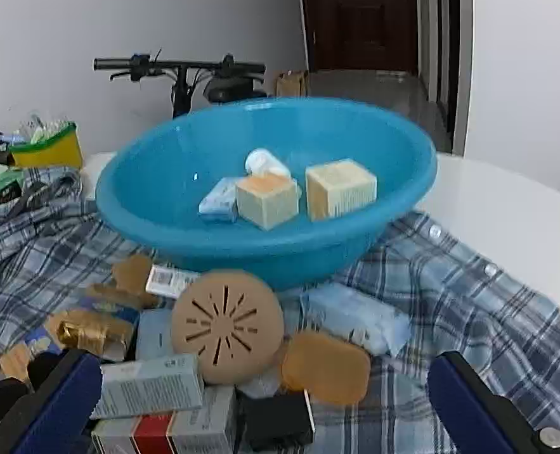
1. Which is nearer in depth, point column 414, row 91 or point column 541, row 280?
point column 541, row 280
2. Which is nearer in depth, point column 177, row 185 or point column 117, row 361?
point column 117, row 361
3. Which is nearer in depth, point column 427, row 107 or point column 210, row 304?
point column 210, row 304
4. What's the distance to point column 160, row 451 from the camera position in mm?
197
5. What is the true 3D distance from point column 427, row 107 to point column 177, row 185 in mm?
2998
